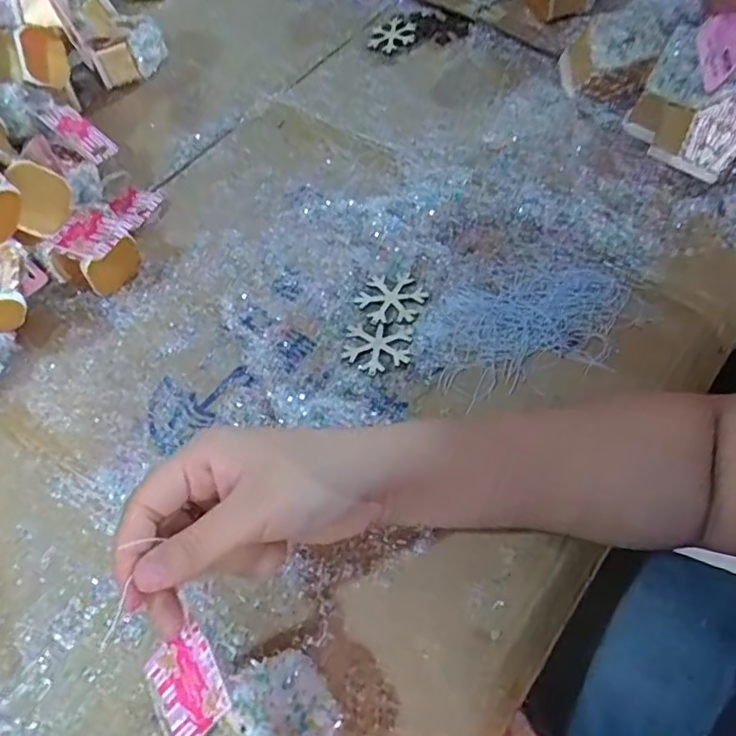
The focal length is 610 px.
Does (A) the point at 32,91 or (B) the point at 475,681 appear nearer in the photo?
(B) the point at 475,681

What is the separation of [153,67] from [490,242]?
440 millimetres

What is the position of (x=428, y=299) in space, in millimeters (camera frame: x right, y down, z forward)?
(48, -54, 480)

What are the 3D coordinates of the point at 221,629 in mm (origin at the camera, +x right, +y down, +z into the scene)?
(-89, 158, 369)

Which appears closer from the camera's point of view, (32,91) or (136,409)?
(136,409)

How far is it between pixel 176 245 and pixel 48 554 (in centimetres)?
27.6

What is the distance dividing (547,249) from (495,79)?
0.228 metres

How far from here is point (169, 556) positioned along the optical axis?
270 mm

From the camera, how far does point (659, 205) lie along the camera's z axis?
20.54 inches

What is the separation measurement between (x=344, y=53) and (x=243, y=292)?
0.331 m

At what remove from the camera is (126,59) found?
65.7 cm

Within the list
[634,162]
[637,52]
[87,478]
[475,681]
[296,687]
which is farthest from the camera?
[634,162]

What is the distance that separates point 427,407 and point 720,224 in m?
0.292

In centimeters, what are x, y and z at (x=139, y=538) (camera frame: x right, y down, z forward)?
(-10.3, 7.7, 27.4)

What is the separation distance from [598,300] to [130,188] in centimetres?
43.4

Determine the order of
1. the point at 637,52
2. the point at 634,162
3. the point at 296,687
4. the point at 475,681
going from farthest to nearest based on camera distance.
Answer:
the point at 634,162 → the point at 637,52 → the point at 475,681 → the point at 296,687

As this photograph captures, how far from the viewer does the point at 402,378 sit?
45.0 centimetres

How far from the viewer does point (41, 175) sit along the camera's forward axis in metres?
0.455

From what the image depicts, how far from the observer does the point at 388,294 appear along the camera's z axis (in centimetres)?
48.7

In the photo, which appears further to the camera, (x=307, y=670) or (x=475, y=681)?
(x=475, y=681)

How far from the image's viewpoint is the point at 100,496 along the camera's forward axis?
0.421 m

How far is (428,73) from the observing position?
2.071 ft

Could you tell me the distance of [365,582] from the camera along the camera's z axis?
0.377 metres
